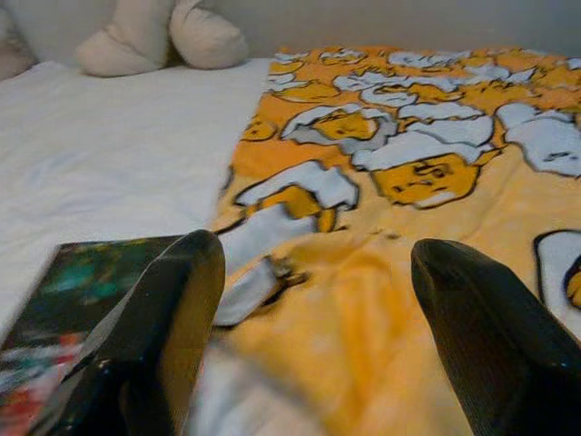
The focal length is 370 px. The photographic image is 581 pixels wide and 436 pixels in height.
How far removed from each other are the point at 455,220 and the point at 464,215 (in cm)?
1.4

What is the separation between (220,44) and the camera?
97.4cm

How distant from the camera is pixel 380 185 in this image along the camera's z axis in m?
0.41

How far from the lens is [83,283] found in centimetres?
29.9

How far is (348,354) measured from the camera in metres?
0.20

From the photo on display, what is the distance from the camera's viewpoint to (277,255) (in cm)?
24.3

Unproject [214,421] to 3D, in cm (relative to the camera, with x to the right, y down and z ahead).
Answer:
(-4.4, 11.9, 21.4)

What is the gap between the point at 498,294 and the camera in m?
0.07

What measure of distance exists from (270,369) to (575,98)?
70.0 centimetres

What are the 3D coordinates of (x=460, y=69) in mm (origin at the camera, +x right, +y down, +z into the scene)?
(403, -346, 863)

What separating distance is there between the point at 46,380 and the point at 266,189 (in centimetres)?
25.5

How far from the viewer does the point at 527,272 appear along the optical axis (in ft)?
0.93

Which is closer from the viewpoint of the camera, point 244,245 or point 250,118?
point 244,245

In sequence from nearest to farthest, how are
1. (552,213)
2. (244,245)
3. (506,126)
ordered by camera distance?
(244,245), (552,213), (506,126)

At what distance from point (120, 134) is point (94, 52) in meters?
0.54

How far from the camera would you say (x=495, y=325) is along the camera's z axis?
0.06 m

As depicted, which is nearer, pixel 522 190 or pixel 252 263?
pixel 252 263

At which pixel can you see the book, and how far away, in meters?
(83, 291), 0.292 meters

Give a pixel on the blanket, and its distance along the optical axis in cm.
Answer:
[399, 255], 23.3 cm
